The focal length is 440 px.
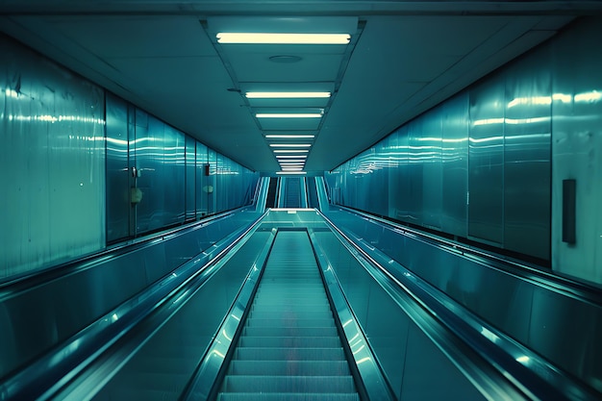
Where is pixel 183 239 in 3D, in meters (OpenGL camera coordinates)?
(-2.07, -0.69, -7.71)

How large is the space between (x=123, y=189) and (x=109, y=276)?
2.43 metres

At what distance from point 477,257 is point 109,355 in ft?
11.4

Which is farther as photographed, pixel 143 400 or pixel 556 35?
pixel 556 35

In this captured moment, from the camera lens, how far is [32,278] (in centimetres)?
337

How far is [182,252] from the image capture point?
24.9 ft

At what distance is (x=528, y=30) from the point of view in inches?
146

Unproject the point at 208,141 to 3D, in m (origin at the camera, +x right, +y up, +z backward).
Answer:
(-2.60, 1.64, -12.30)

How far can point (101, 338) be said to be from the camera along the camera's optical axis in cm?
259

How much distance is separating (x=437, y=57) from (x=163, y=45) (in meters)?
2.67

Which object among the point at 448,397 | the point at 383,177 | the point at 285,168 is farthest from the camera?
the point at 285,168

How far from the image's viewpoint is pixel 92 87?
18.3 ft

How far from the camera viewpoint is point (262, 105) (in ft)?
22.7

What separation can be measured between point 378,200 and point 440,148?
561 cm

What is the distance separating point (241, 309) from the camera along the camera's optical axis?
6.84m

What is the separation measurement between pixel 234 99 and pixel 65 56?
2.46m

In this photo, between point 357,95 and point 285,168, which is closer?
point 357,95

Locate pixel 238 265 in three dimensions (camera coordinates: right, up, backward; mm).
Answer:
(-1085, -1144, -7684)

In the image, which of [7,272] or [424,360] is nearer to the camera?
[424,360]

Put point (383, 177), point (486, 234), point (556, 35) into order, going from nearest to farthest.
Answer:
1. point (556, 35)
2. point (486, 234)
3. point (383, 177)

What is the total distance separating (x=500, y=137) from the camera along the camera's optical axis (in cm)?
510

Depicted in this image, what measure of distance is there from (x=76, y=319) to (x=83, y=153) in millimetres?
2258

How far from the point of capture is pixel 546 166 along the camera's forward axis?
4.18 m
